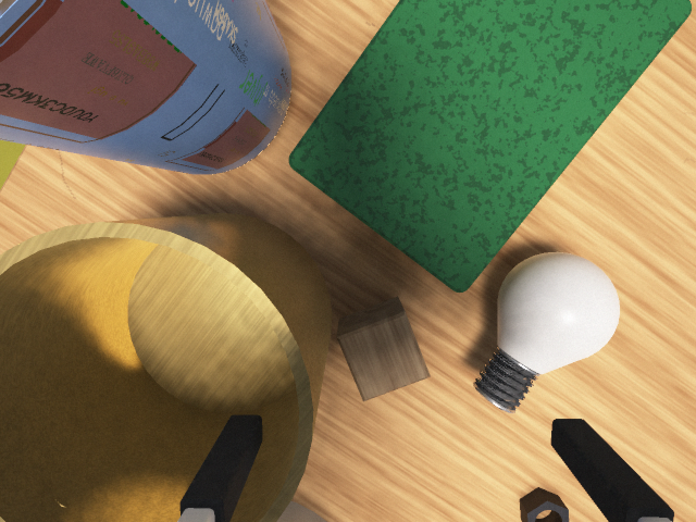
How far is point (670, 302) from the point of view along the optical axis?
0.162 meters

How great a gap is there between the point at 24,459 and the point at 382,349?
0.330ft

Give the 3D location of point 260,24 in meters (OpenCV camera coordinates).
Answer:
(-0.021, -0.056, 0.099)

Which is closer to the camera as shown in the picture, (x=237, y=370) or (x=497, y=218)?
(x=497, y=218)

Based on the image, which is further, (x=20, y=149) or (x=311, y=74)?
(x=20, y=149)

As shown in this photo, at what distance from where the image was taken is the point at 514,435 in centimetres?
17.0

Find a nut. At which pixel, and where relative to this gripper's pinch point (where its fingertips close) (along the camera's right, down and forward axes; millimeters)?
[542, 502], offset (63, 56, 67)

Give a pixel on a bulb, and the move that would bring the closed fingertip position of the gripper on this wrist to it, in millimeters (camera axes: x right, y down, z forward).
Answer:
(546, 323), offset (47, -20, 31)

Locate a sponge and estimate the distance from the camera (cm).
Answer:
(474, 116), 12.2 cm

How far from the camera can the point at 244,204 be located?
0.522 feet

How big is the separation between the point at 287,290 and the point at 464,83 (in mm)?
78

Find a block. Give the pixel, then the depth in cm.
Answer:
[381,349], 14.1 cm

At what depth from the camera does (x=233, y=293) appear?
6.29 inches

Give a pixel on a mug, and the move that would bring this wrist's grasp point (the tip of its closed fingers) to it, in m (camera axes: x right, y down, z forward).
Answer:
(154,364), offset (-0.088, 0.001, 0.066)

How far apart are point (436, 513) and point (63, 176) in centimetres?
19.9

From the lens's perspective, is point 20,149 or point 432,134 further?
point 20,149

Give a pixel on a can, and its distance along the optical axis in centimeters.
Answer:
(145, 79), 6.6 centimeters

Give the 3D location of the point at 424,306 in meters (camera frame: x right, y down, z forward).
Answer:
(0.030, 0.018, 0.164)

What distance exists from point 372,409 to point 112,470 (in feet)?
0.300

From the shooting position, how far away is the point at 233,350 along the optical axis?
163 millimetres

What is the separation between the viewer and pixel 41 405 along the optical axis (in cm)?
11.5

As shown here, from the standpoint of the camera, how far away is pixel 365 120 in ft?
0.403

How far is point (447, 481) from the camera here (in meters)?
0.173
